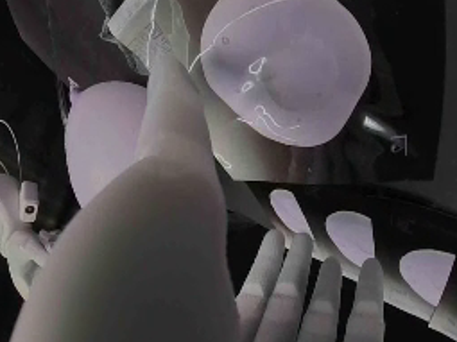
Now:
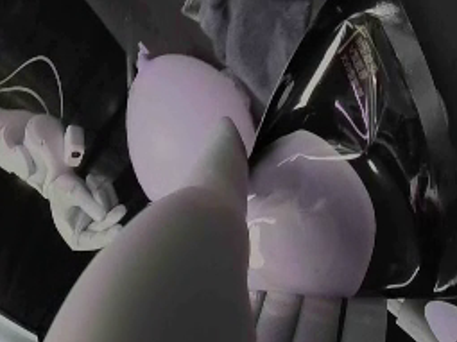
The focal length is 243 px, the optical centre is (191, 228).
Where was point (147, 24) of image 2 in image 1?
[87, 64]
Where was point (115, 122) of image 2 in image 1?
hidden
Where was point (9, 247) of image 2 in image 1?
out of view
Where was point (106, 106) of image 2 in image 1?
hidden
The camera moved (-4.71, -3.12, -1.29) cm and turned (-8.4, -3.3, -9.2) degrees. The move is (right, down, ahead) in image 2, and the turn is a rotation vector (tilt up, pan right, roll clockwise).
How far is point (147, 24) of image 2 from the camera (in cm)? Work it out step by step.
Same point in image 1: (87, 64)
Lens distortion: too large to triangulate
Depth by eye: about 36.9 cm
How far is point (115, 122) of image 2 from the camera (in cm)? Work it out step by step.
Same point in image 1: hidden, so can't triangulate
Depth by eye: about 128.2 cm
